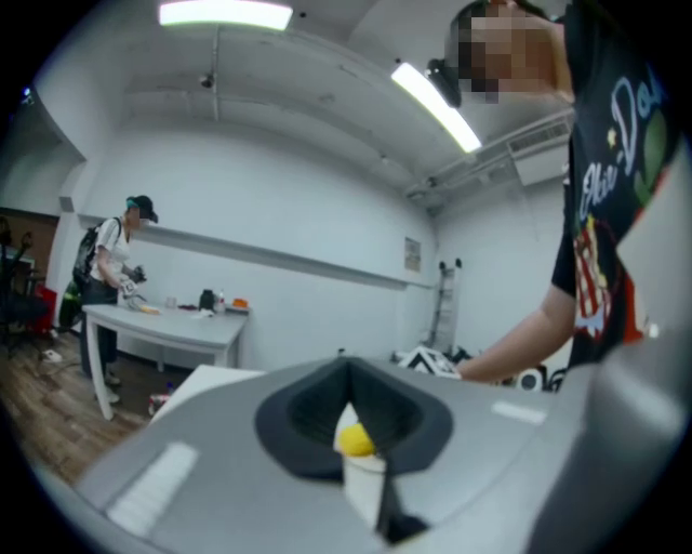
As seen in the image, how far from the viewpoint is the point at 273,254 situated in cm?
171.4

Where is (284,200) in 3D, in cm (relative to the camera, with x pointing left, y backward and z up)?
(72.9, -172.3, 88.4)

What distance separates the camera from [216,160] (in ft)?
4.36

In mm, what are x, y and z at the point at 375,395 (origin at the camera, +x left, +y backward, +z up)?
(-19, -97, -82)

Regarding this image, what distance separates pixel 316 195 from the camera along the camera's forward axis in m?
1.92

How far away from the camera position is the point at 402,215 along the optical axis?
2.68 meters

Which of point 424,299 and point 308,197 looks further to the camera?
point 424,299

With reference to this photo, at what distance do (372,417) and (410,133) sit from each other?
2782 millimetres

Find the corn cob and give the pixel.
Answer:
(355, 438)

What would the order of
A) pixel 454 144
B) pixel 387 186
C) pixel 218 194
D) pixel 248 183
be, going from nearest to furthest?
pixel 218 194 < pixel 248 183 < pixel 454 144 < pixel 387 186

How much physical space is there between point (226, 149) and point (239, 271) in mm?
1489

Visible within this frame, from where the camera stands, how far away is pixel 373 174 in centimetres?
242.4

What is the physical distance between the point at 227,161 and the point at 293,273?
5.097 ft

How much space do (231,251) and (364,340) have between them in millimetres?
2007

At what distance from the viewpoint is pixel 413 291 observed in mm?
2718

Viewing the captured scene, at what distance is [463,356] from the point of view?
198.2cm

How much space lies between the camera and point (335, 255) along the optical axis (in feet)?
6.56

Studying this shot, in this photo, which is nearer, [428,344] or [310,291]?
[310,291]
